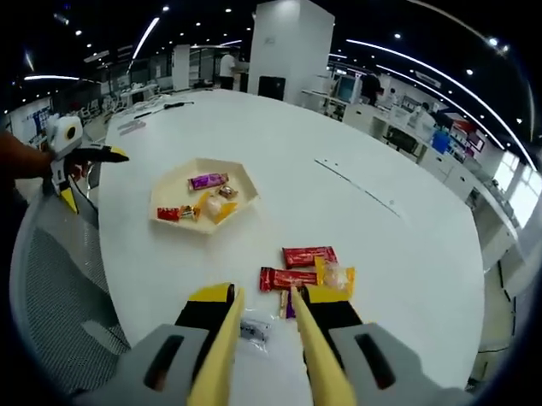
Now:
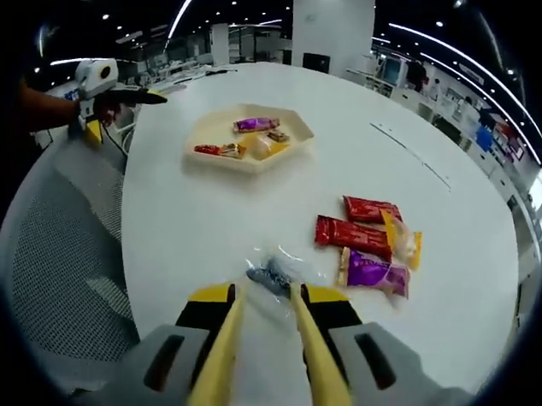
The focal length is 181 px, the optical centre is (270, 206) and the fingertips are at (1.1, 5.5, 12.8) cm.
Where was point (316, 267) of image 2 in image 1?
[263, 307]
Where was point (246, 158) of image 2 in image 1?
[201, 220]
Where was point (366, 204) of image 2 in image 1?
[301, 253]
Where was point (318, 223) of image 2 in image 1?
[261, 274]
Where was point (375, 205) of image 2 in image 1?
[309, 252]
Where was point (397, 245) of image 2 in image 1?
[328, 283]
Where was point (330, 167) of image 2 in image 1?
[273, 220]
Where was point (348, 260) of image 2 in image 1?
[286, 299]
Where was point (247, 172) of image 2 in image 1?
[203, 233]
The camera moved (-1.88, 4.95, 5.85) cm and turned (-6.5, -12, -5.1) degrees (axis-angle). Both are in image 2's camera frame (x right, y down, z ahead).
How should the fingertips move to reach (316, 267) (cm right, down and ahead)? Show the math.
In image 1: (263, 307)
Lens distortion: too large to triangulate
Estimated depth ≈ 16.2 cm
Right of the camera ≈ 4.5 cm
Down from the camera ≈ 5.8 cm
From the fingertips = (right, down, depth) − fingertips = (4.5, 5.8, 16.2) − (1.1, 5.5, 12.8) = (3.4, 0.3, 3.4) cm
Between the fingers? no
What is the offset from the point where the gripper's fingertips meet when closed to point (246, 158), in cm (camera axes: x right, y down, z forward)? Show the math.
In image 1: (201, 220)
Lens distortion: small
With the camera's turn undone = (201, 220) rotated by (6.5, 12, 5.1) degrees = (242, 195)
Shift in y = 195 − 158 = 37 px
Pixels from centre = 195 − 206 = -11 px
Depth = (focal length × move down − pixels from centre × move ahead) ÷ shift = (181 × 4.95 − (-11) × 5.85) ÷ 37 = (895.95 − (-64.35)) ÷ 37 = 960.3 ÷ 37 = 26.0 cm
Right of the camera ≈ -3.5 cm
Down from the camera ≈ -7.2 cm
From the fingertips = (right, down, depth) − fingertips = (-3.5, -7.2, 26.0) − (1.1, 5.5, 12.8) = (-4.6, -12.7, 13.2) cm
Between the fingers? no
